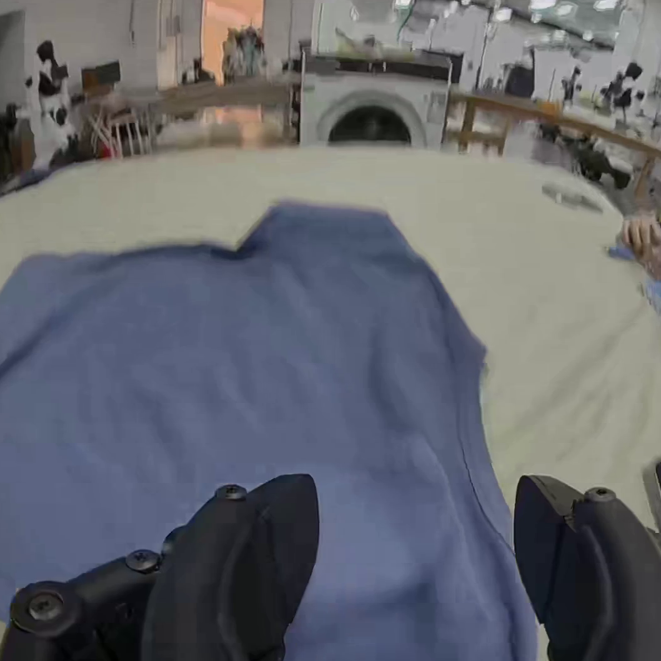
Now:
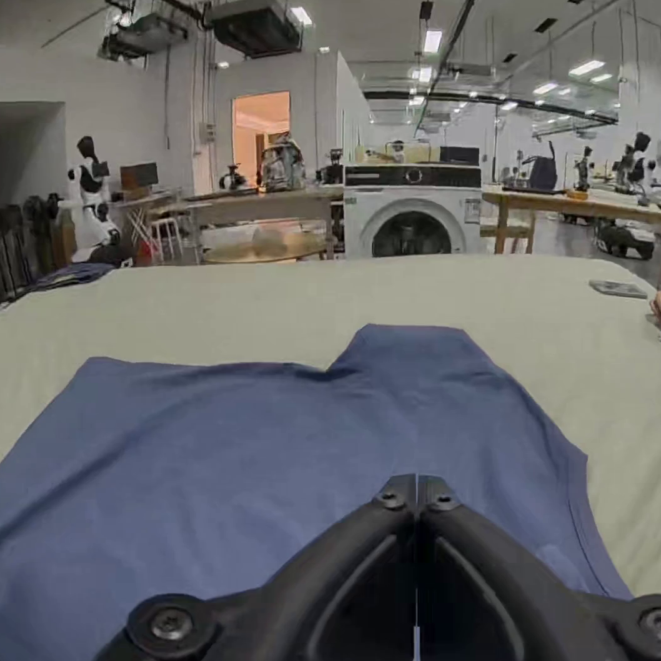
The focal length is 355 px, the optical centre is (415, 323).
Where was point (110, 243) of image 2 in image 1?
[68, 148]
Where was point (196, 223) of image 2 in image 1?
[155, 119]
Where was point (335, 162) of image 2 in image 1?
[301, 52]
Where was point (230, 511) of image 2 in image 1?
[124, 385]
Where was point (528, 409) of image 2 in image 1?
[437, 296]
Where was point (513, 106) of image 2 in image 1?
[507, 16]
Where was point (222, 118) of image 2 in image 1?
[191, 11]
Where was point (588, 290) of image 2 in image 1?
[540, 195]
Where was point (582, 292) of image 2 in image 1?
[532, 195]
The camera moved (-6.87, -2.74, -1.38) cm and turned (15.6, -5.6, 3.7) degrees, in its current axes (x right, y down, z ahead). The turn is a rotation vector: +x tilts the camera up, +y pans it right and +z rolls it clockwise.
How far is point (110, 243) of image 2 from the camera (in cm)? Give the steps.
Match in image 1: (68, 148)
Lens distortion: too large to triangulate
Estimated depth ≈ 274.0 cm
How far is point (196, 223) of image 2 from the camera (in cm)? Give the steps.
Match in image 1: (155, 119)
Lens distortion: too large to triangulate
Estimated depth ≈ 154.2 cm
